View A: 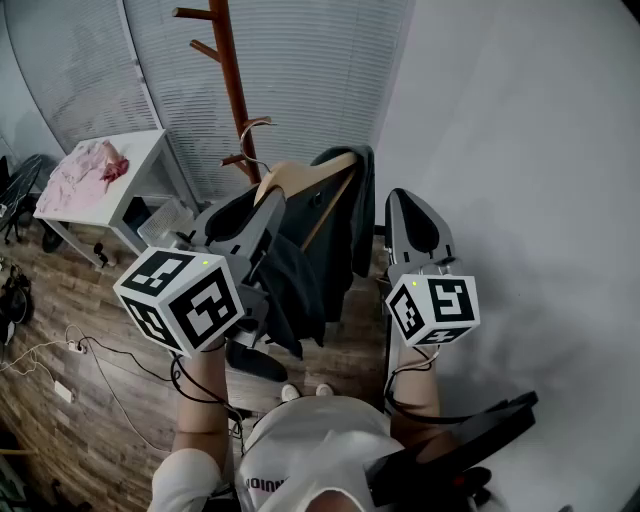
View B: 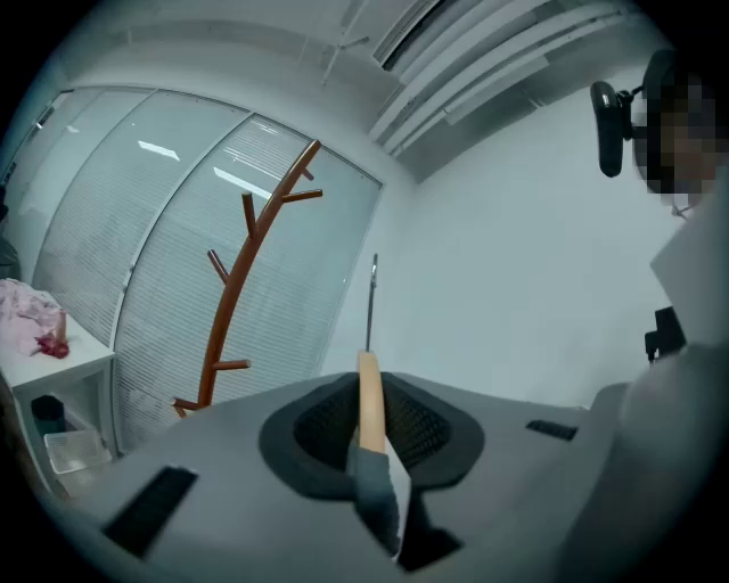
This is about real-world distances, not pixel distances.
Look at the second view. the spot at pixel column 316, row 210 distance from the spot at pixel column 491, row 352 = 99.1 cm
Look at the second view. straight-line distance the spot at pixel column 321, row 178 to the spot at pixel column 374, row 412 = 109.3 cm
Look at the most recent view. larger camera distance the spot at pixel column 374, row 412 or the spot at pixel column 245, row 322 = the spot at pixel column 245, row 322
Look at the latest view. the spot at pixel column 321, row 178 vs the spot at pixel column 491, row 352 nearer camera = the spot at pixel column 491, row 352
